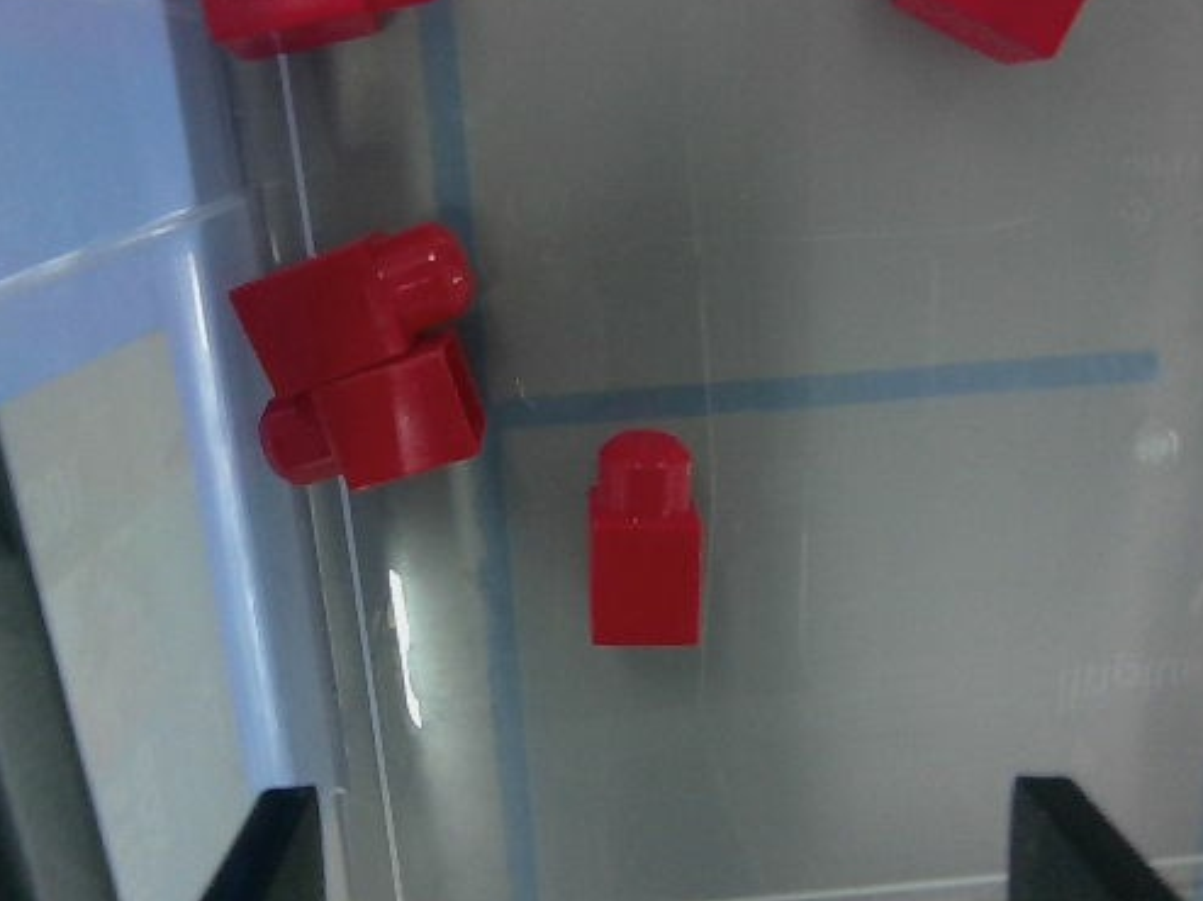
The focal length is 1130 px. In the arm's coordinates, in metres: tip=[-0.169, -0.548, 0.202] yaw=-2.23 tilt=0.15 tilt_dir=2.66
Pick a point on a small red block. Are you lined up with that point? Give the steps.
Small red block: at (644, 512)
Going straight down, the gripper lands at: (597, 442)
Gap right in the picture ≈ 0.013 m
Gap up in the picture ≈ -0.017 m
Picture right, in the arm's axes = (cos(yaw), sin(yaw)) = (cos(-2.23), sin(-2.23)) = (-0.612, -0.790)
Picture up, in the arm's axes = (-sin(yaw), cos(yaw)) = (0.790, -0.612)
Move = gap right × picture right + gap up × picture up = 0.013 × (-0.612, -0.790) + (-0.017) × (0.790, -0.612) = (-0.021, 0.000) m
New position = tip + move = (-0.169, -0.548) + (-0.021, 0.000) = (-0.190, -0.548) m
Distance to move = √((-0.021)² + 0.000²) = 0.021 m
Lined up (within 0.02 m)? 0.021 ≥ 0.02, so no
